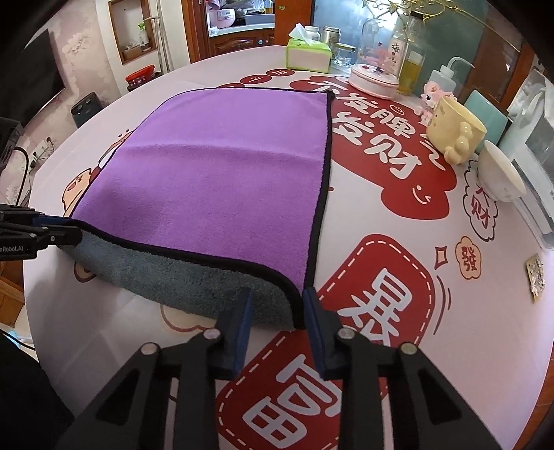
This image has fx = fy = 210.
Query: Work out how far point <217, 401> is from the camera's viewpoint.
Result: 111 mm.
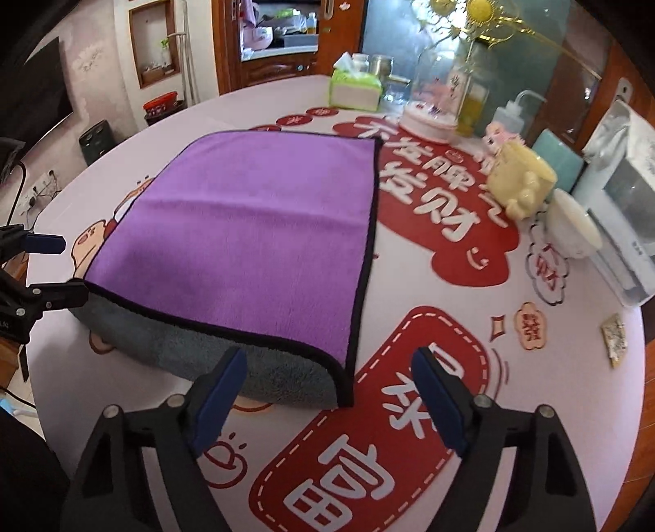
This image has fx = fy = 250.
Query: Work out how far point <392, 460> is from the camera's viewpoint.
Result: 132 mm.
